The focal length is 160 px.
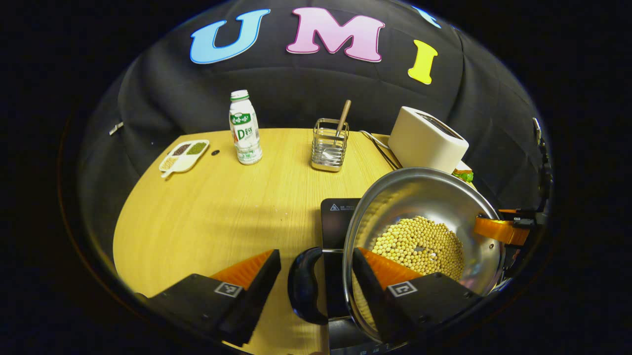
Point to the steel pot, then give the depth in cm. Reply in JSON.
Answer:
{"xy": [424, 197], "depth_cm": 20.8}

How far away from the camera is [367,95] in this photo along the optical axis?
20.73 inches

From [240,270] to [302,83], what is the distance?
614 mm

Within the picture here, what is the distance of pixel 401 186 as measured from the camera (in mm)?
191

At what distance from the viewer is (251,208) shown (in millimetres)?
274

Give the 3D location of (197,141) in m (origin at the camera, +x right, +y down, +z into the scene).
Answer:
(-0.401, -0.150, 0.410)

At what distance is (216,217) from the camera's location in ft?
0.818

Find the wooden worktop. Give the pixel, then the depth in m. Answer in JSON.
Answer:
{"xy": [207, 212], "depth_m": 0.255}

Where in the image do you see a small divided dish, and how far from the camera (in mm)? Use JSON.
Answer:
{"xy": [183, 155], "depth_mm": 351}

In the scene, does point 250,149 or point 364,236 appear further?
point 250,149

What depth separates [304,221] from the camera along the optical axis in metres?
0.261

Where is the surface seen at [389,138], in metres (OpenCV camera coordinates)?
(0.236, -0.151, 0.449)

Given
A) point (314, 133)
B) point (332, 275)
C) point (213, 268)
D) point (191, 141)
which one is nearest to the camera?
point (332, 275)

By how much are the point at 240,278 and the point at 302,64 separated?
0.645 m

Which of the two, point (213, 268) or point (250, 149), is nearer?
point (213, 268)

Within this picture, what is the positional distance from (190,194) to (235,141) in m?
0.178

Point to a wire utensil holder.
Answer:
[330, 145]

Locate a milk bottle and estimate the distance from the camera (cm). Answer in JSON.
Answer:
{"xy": [245, 127], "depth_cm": 29.8}

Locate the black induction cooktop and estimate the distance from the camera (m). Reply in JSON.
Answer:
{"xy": [336, 217], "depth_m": 0.211}

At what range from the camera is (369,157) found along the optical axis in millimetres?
417

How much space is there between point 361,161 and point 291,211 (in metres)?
0.240

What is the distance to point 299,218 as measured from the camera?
265mm

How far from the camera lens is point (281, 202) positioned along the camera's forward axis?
291mm
